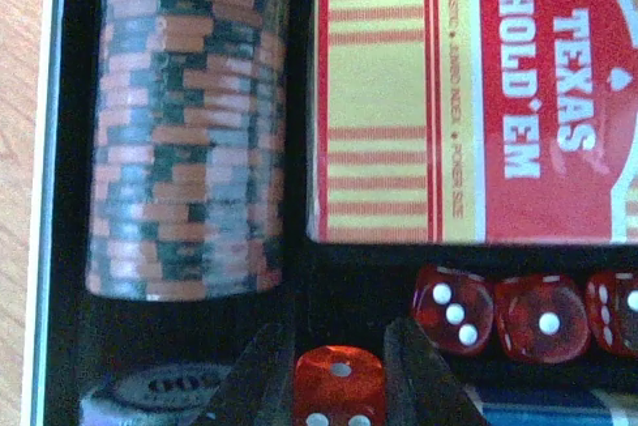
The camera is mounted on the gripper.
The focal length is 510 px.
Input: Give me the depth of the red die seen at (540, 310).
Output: 0.10 metres
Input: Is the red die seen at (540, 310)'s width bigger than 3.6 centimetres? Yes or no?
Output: no
